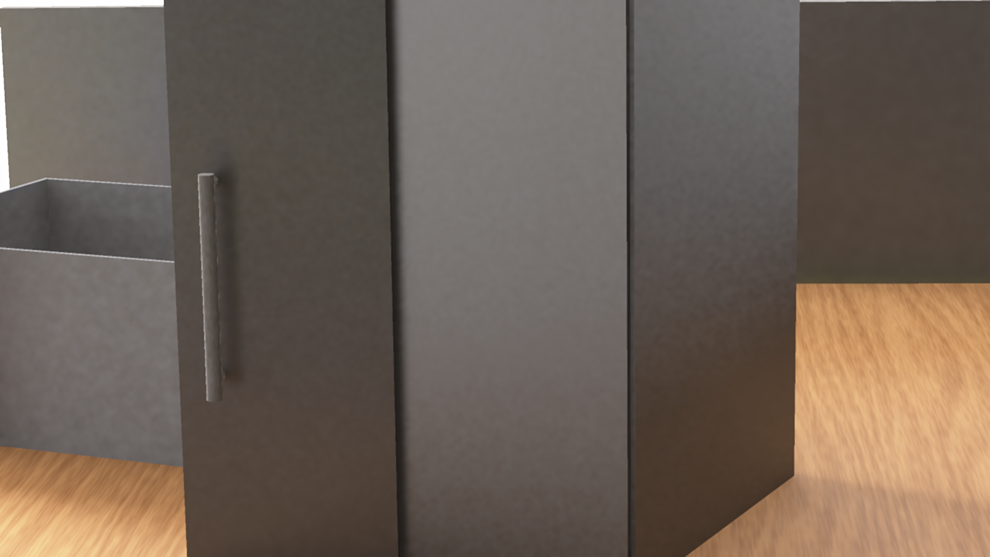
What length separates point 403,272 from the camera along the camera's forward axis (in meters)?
1.77

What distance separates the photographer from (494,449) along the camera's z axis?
69.45 inches

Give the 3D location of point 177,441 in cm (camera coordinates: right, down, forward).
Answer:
(-25.8, 13.2, 205.2)

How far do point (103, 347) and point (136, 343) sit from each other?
3.2cm

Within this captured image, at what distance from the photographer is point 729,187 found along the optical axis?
183.2 cm

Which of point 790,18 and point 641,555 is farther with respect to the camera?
point 790,18

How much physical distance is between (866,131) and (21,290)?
1009mm

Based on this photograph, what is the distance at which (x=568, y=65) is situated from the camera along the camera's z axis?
167.9cm

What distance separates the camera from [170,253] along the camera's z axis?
7.768 feet

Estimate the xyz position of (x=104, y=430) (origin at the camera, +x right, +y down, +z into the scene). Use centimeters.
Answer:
(-32.1, 12.5, 207.9)

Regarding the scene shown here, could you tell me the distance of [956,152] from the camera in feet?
8.83

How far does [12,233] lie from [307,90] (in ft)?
2.31

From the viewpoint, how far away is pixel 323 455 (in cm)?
179.5

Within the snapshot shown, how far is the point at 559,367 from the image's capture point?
172.7cm

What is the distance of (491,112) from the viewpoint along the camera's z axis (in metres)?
1.71

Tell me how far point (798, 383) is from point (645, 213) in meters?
0.63

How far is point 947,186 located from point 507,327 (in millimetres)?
1080

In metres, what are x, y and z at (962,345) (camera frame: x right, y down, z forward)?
(0.448, 0.064, 2.418)

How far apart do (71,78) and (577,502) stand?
117.7 centimetres

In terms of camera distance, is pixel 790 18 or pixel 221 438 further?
pixel 790 18

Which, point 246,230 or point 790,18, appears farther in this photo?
point 790,18
